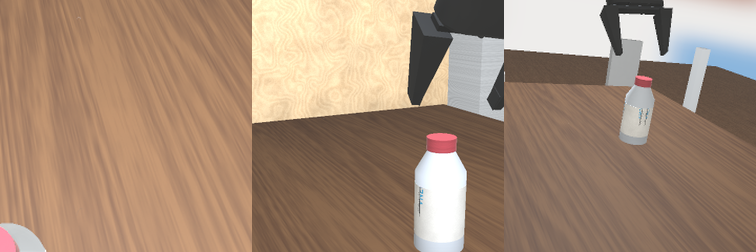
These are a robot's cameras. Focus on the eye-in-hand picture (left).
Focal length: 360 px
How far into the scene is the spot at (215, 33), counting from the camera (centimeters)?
41.4 centimeters
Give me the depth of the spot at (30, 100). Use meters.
0.354 meters
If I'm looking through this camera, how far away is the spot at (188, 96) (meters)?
0.367 meters
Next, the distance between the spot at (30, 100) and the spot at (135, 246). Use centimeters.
17.2 centimeters
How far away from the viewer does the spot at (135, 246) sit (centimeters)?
28.8 centimeters
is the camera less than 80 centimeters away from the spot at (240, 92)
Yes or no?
Yes
